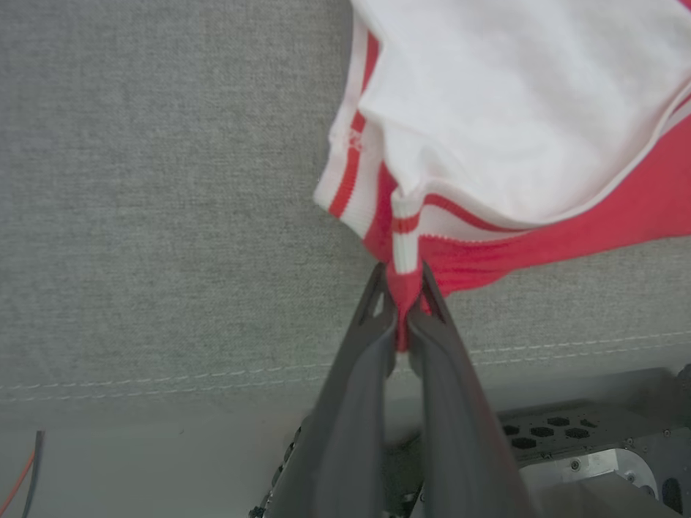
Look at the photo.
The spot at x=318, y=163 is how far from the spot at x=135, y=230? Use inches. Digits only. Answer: 2.4
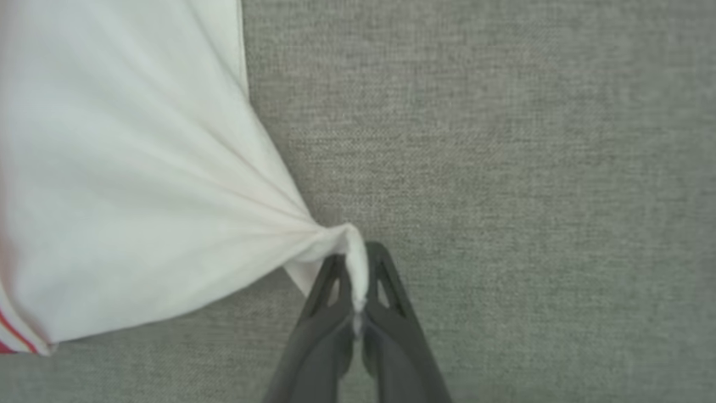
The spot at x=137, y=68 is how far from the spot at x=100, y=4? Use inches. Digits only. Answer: 0.8
